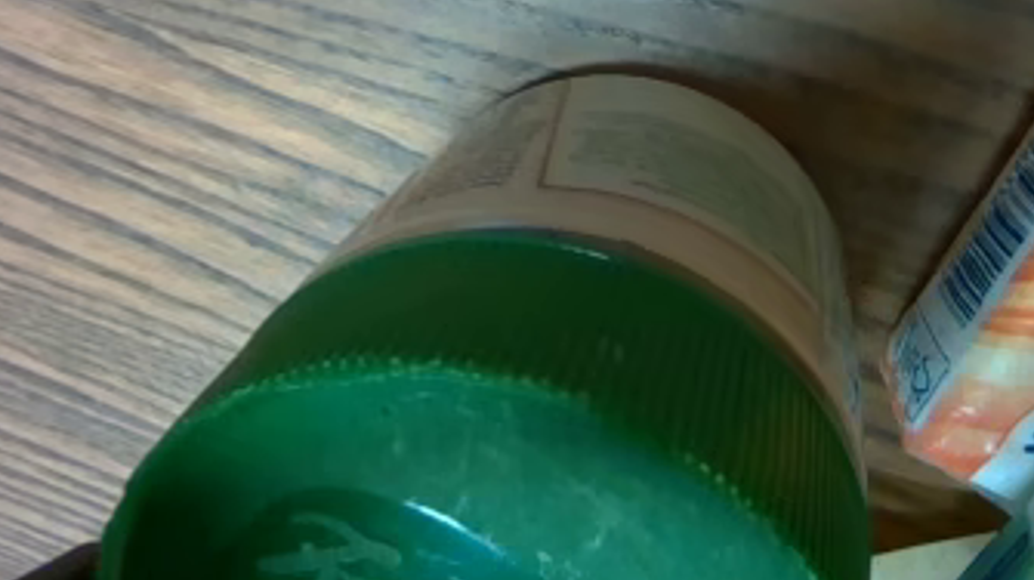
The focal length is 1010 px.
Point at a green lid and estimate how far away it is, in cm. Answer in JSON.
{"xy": [483, 563], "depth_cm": 7.5}
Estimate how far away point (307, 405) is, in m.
0.072
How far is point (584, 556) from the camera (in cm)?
7.4
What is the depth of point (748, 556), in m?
0.072
